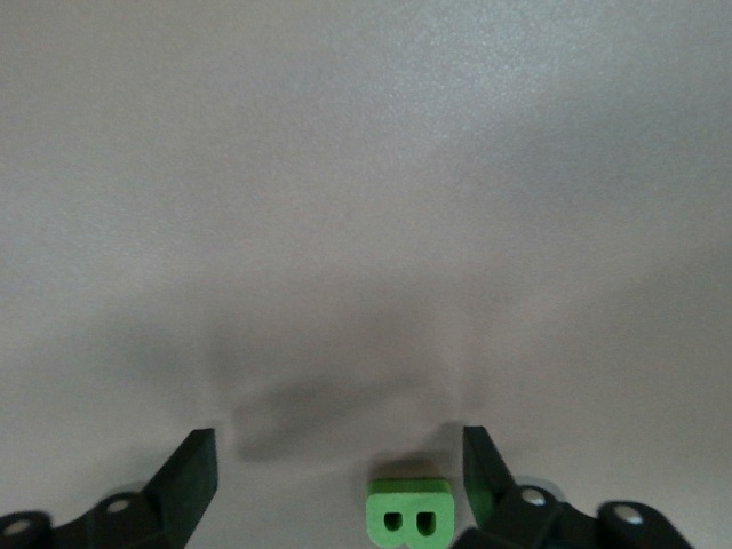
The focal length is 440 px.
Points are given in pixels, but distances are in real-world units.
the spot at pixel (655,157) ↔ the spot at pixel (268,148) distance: 0.126 metres
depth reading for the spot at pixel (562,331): 0.152 metres
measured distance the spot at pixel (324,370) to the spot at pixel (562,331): 0.083 metres
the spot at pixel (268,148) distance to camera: 0.143 metres
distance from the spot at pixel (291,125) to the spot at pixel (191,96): 0.033 metres
